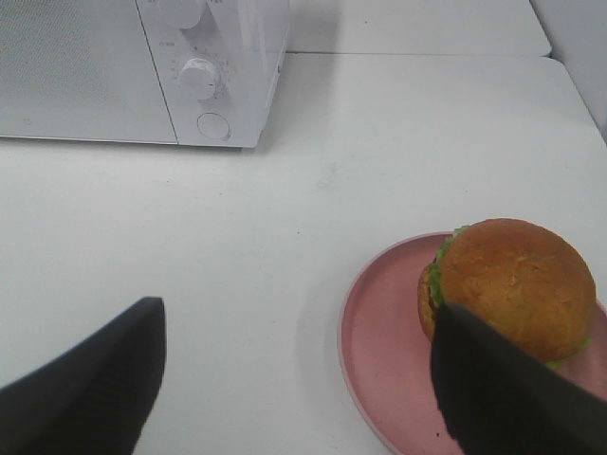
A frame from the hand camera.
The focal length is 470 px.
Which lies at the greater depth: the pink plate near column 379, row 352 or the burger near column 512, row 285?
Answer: The pink plate is farther.
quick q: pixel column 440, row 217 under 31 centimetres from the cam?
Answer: No.
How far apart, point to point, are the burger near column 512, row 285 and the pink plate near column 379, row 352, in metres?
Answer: 0.123 metres or so.
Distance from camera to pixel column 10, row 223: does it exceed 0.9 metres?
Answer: No.
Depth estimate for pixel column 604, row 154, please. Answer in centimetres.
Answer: About 52.7 centimetres.
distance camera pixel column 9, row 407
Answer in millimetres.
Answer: It's 69 millimetres away.
